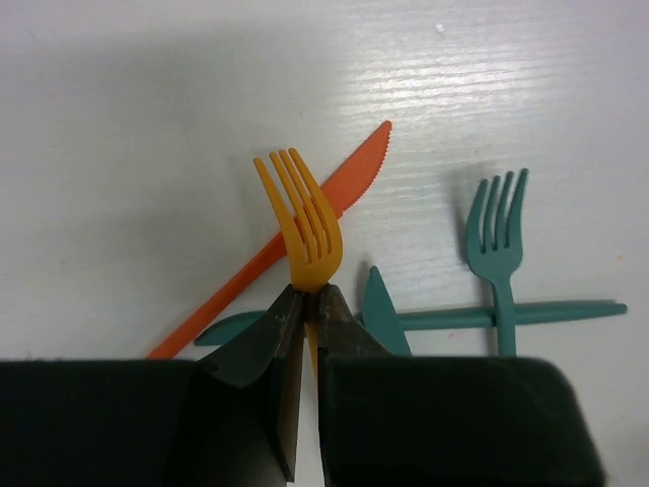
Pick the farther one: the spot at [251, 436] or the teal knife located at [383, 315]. teal knife located at [383, 315]
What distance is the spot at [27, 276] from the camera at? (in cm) 15.5
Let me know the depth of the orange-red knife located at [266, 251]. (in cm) 15.6
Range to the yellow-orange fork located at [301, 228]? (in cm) 14.4
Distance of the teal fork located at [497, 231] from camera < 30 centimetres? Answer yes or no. Yes.
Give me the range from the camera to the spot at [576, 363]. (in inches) 7.2
